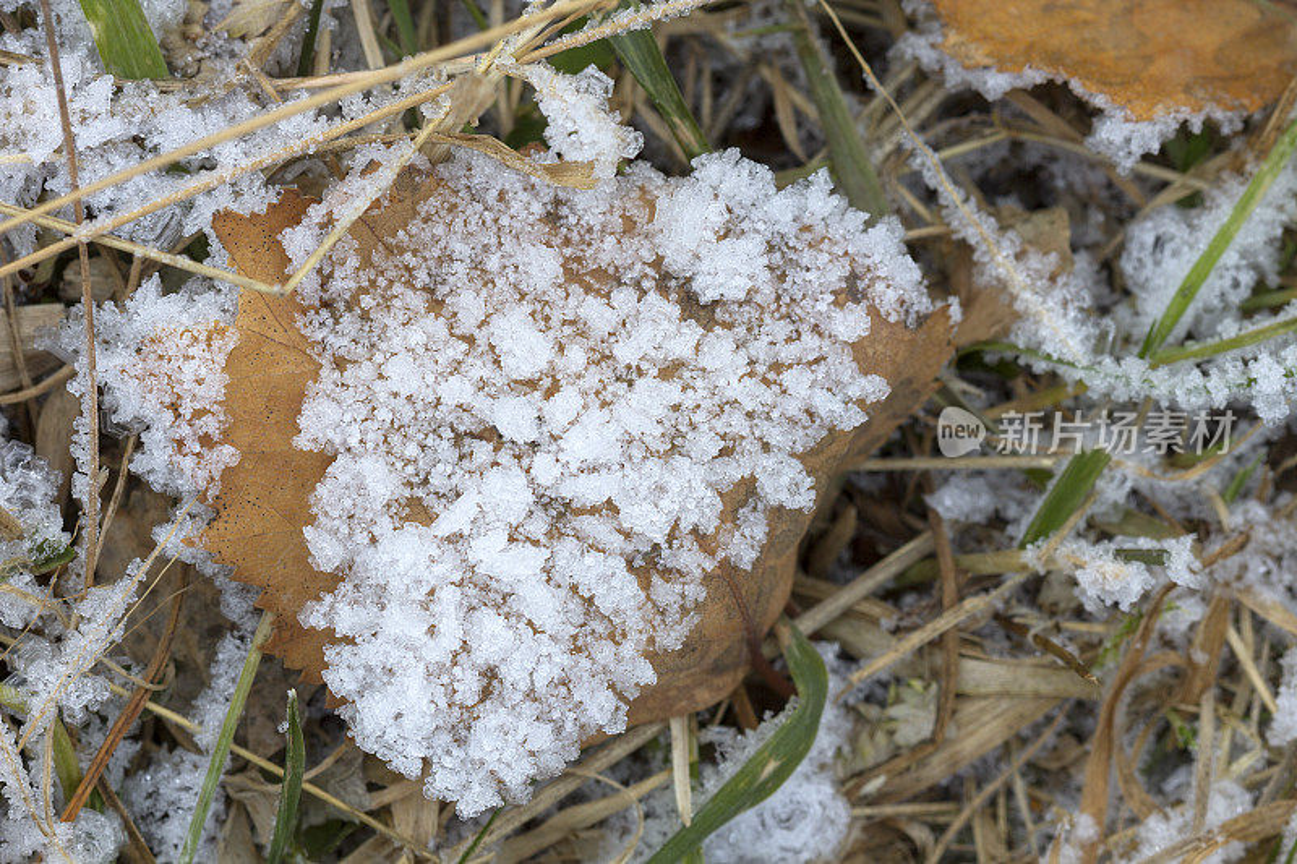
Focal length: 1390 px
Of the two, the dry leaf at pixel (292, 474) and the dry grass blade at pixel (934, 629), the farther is the dry grass blade.
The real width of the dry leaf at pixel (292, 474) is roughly 4.1 cm.
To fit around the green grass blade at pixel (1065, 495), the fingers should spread 0.3 cm.
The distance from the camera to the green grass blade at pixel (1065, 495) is 11.4 cm.
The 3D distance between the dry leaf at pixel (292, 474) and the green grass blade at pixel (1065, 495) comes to 6.2 cm.
